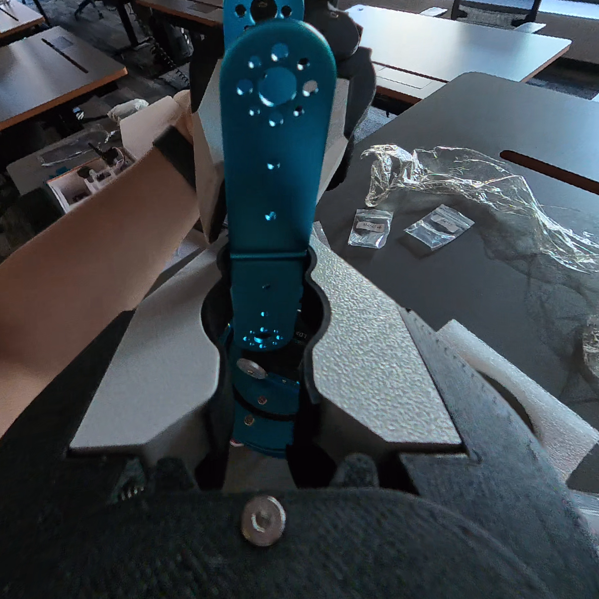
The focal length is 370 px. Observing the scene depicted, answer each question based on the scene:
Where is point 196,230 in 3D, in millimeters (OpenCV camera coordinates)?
(-315, -213, 1059)

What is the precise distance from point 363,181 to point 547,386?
284 mm

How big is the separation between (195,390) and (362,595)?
0.04 metres

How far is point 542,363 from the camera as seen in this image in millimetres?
315

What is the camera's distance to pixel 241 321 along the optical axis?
0.451 ft

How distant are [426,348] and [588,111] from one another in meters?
0.60

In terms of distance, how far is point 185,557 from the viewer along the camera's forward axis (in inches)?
1.92

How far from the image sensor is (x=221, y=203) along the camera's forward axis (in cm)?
14.2

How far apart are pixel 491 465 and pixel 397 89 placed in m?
1.75

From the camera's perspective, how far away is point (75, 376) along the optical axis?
2.92 inches

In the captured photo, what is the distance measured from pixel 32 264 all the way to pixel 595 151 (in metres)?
0.60

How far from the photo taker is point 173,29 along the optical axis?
3.21m

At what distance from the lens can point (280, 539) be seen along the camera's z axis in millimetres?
52

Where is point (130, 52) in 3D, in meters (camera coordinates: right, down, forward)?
(-1.968, -2.850, 3.798)

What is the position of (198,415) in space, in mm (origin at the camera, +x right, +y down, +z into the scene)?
(-20, 21, 70)

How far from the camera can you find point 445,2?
2840 millimetres

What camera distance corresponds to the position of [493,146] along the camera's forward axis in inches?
18.65
